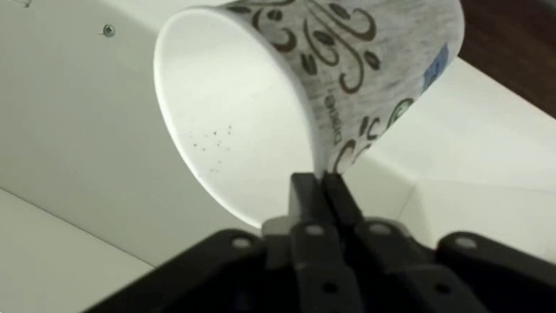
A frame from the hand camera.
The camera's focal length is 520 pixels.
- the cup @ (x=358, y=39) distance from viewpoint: 17.8 cm.
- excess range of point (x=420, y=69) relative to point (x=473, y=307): 11.1 cm.
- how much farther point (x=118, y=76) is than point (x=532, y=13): 21.8 cm.
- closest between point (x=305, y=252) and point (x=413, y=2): Point (x=305, y=252).
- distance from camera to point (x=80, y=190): 52.8 cm.
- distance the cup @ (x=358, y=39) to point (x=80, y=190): 42.7 cm.
